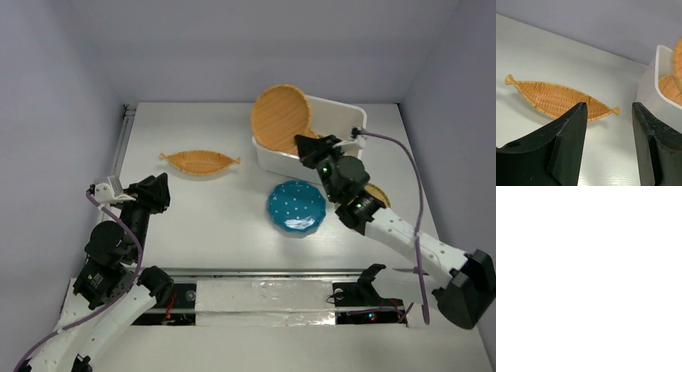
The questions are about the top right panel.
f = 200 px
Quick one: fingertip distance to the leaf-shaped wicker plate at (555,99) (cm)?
Looks like 41.1 cm.

